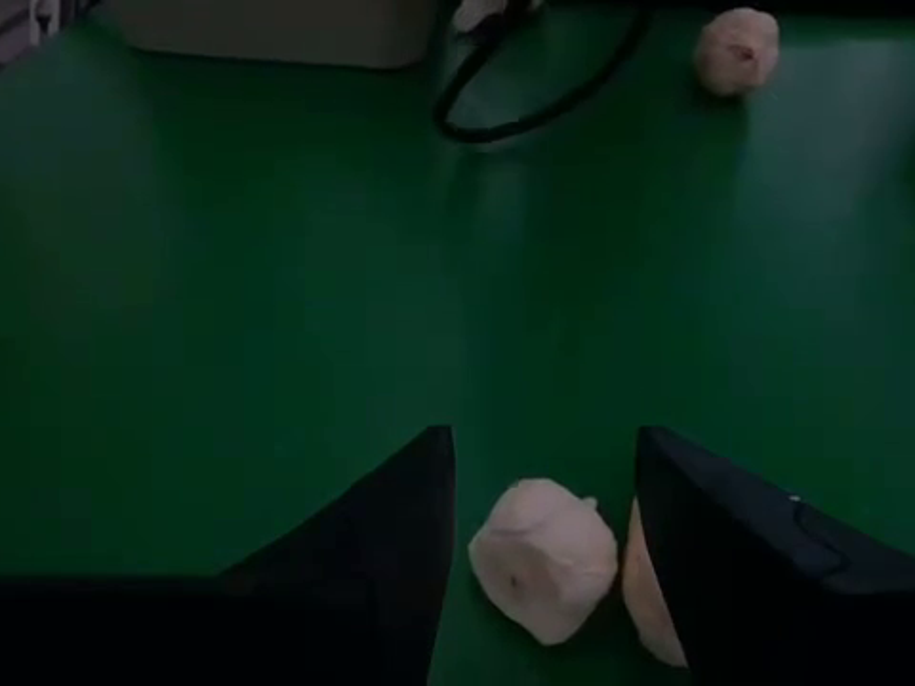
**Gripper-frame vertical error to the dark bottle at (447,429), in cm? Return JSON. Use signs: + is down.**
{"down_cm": null}

